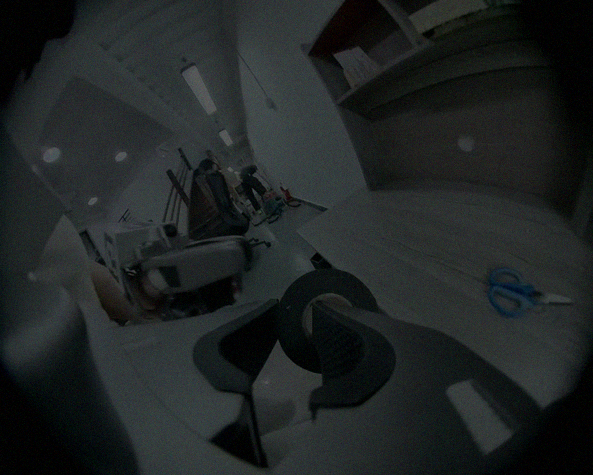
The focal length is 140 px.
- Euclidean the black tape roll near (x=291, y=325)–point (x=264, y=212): 2911 mm
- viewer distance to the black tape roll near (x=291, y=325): 98 mm
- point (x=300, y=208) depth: 2287 mm
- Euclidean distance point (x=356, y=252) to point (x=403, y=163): 424 mm
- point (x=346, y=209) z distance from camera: 469 mm
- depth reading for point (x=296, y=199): 2614 mm
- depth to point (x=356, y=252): 281 mm
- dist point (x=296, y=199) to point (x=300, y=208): 397 mm
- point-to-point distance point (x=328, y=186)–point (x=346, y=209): 835 mm
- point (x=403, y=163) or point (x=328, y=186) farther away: Point (x=328, y=186)
